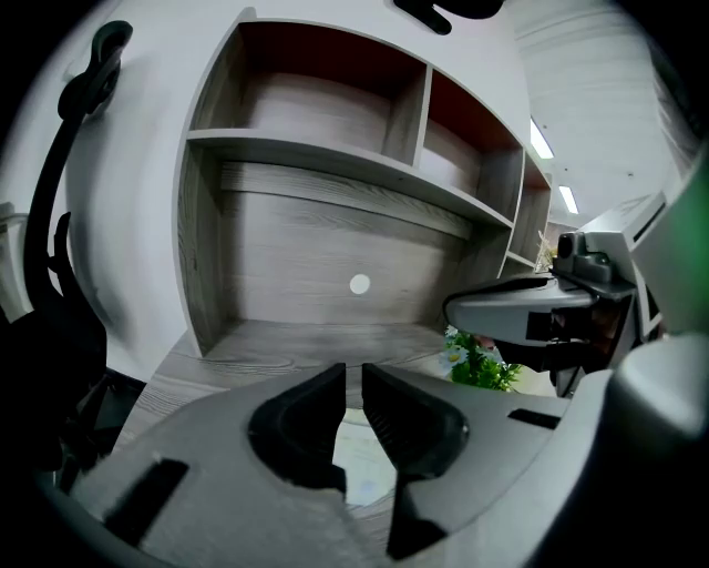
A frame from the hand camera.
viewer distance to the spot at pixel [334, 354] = 318 millimetres.
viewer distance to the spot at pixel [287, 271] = 337 millimetres.
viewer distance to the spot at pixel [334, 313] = 404 millimetres.
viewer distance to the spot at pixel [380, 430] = 80 millimetres.
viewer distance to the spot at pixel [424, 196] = 299 millimetres.
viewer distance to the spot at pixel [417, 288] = 447 millimetres.
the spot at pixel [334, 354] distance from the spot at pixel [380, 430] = 251 millimetres.
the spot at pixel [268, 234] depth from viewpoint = 299 millimetres.
